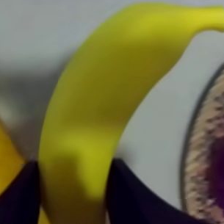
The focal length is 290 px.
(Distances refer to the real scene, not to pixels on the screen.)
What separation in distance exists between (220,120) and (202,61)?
2.66 inches

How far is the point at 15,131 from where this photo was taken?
31.8cm

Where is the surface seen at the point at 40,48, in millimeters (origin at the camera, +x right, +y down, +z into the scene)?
(-82, -75, 320)

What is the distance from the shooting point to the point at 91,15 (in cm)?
31.6

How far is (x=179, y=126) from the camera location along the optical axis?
1.000ft

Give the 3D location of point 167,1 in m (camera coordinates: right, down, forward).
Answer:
(0.067, -0.126, 0.308)

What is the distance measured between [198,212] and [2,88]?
27.0 cm

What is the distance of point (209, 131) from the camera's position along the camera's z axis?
0.29 metres

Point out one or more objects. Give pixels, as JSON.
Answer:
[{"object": "banana", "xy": [118, 101]}]

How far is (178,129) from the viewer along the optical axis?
0.30 metres

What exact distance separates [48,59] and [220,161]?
0.733 ft

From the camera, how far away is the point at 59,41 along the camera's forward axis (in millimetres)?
318

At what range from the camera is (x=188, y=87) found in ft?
1.00

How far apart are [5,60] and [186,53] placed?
0.21 metres

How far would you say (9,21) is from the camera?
323mm
